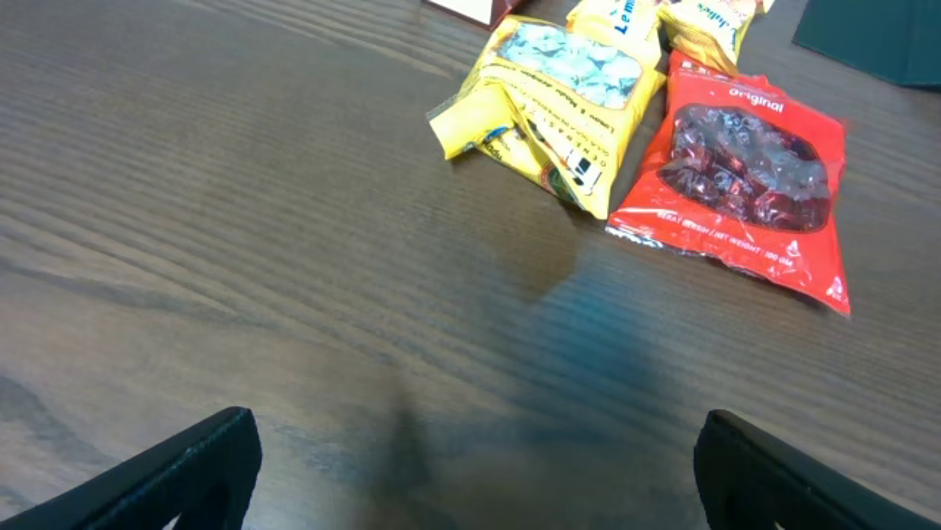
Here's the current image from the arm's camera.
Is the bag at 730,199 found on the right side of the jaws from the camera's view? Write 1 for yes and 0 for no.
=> 1
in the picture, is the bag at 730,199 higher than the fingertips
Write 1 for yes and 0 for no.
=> 1
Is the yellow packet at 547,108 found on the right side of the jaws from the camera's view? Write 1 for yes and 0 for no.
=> 1
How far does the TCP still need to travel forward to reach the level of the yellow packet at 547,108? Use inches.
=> 6.4 in
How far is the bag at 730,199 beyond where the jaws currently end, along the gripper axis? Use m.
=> 0.148 m
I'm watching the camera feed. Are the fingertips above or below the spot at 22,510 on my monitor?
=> above
